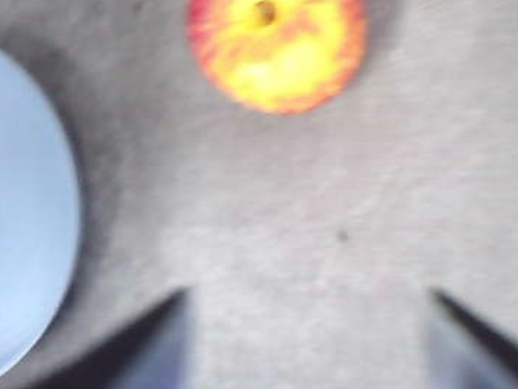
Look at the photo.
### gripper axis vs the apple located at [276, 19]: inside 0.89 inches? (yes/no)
No

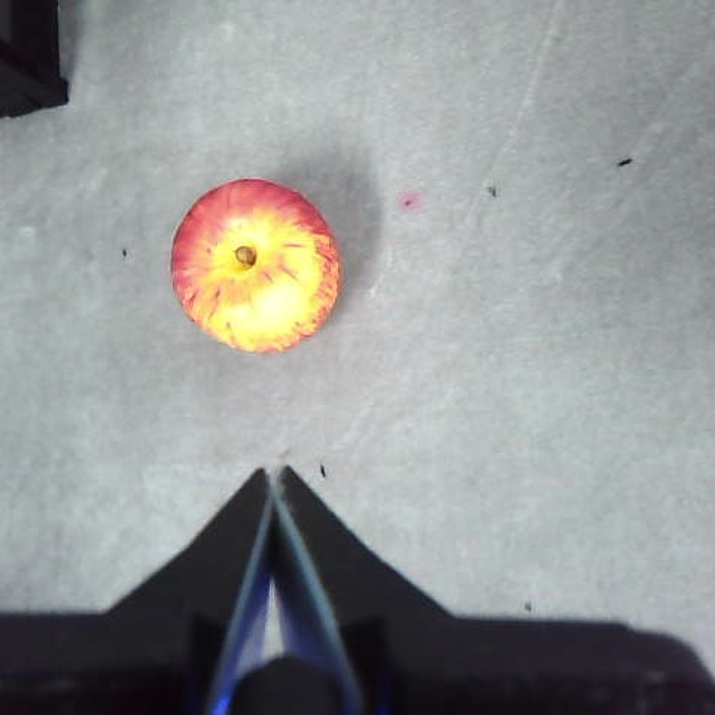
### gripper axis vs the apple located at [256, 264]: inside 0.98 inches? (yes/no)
Yes

